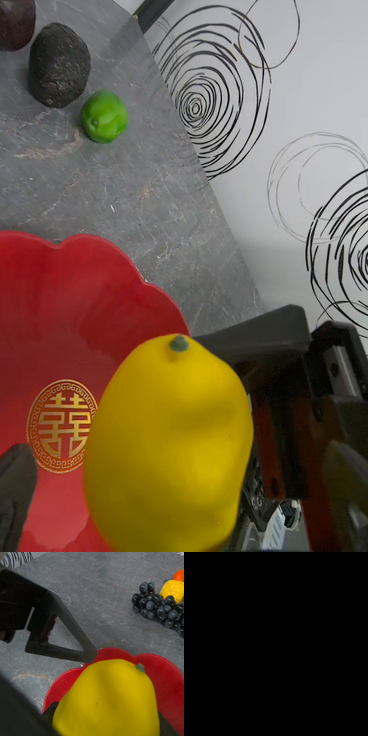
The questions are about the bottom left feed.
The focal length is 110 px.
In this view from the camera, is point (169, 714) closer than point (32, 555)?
Yes

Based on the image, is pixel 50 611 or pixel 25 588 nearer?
pixel 25 588

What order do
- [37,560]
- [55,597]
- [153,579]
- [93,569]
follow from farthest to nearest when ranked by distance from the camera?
[37,560], [93,569], [153,579], [55,597]

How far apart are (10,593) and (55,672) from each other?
0.608ft

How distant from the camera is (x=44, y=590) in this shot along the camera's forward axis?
115 millimetres

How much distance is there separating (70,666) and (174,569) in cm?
44.3

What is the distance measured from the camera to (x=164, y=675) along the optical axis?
178 millimetres

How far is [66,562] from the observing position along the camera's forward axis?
439 mm

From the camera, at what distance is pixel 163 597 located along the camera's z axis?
0.894 feet

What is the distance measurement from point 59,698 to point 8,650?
0.191 metres

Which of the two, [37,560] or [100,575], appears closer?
[100,575]

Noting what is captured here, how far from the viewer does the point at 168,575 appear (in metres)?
0.346

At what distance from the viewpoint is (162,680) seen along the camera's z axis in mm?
180

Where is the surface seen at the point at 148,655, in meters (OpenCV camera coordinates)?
(0.095, 0.017, 0.183)

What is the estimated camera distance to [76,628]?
4.49 inches

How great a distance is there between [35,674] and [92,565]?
0.385m

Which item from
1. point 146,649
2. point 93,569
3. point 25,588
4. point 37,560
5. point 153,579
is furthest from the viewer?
point 37,560

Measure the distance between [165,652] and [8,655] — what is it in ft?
1.164

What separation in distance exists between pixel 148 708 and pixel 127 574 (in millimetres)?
409

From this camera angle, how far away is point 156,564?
1.234ft

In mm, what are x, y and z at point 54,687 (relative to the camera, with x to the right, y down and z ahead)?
(-57, 63, 181)

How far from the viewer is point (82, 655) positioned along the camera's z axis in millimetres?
118

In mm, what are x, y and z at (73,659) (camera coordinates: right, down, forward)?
(-19, 15, 121)
